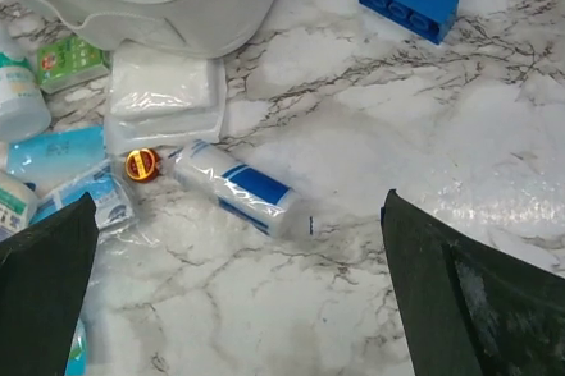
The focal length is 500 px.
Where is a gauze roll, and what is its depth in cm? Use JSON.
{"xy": [236, 189], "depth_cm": 31.3}
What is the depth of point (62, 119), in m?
0.399
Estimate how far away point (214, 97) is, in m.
0.354
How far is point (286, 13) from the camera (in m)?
0.366
